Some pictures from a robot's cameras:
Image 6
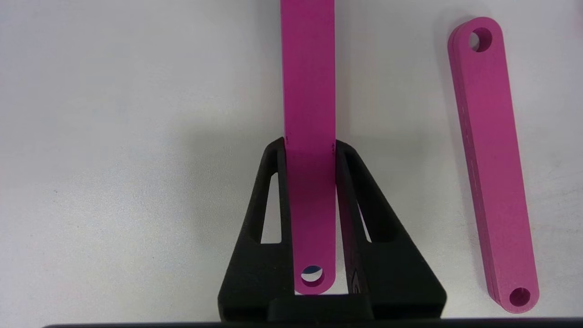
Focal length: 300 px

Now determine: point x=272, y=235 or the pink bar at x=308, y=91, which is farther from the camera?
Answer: point x=272, y=235
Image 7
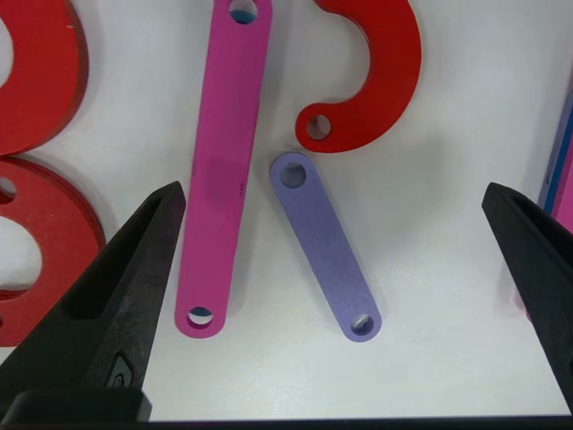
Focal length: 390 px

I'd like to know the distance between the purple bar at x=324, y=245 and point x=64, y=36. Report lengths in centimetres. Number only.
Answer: 11.5
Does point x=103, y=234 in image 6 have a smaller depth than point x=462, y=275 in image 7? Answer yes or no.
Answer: yes
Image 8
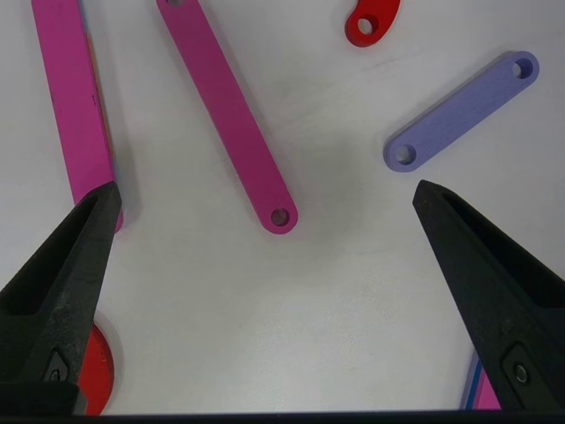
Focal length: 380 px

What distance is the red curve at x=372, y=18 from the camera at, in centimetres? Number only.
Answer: 18.6
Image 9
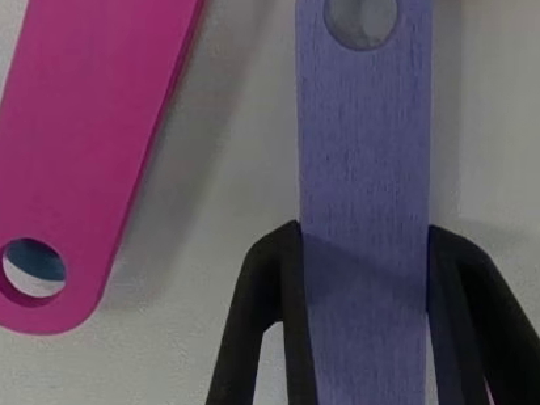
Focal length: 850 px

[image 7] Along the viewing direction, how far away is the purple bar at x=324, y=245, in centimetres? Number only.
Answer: 15.3
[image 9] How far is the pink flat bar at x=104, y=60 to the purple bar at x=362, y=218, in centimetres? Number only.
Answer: 3.9
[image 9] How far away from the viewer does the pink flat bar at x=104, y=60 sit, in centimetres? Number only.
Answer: 10.9
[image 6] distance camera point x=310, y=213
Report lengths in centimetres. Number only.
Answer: 11.7
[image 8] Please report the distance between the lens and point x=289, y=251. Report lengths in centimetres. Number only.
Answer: 19.1
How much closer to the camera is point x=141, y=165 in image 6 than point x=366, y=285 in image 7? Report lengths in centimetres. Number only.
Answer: 3.4
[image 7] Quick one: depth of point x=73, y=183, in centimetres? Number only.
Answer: 14.6
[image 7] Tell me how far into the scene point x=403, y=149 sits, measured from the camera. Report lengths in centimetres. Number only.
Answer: 15.3
